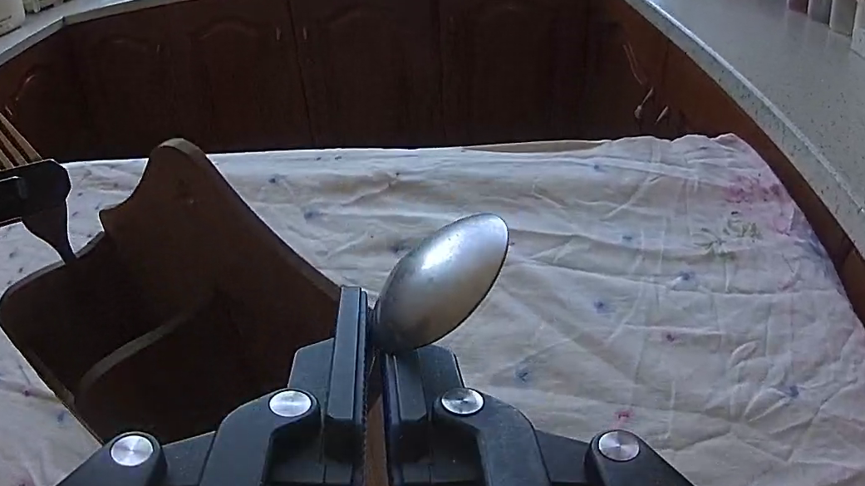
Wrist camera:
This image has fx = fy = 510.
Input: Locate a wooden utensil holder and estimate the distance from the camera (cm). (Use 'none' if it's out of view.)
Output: (189, 265), 16.1 centimeters
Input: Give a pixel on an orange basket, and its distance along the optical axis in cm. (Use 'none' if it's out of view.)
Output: none
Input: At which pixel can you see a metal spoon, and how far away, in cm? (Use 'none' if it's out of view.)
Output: (443, 282), 9.8 centimeters
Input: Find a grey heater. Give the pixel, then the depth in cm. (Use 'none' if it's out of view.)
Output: none
